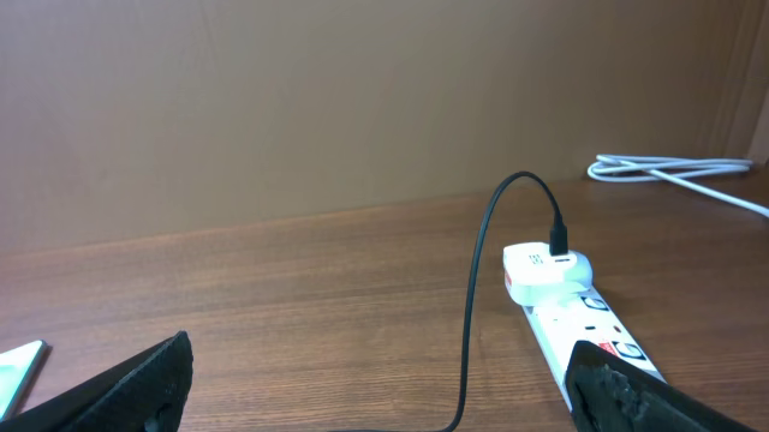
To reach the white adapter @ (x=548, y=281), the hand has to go right.
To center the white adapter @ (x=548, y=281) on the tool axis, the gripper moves 138 millimeters to the right and 113 millimeters down.
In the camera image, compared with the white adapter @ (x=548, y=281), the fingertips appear lower.
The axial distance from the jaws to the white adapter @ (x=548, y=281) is 200 millimeters.
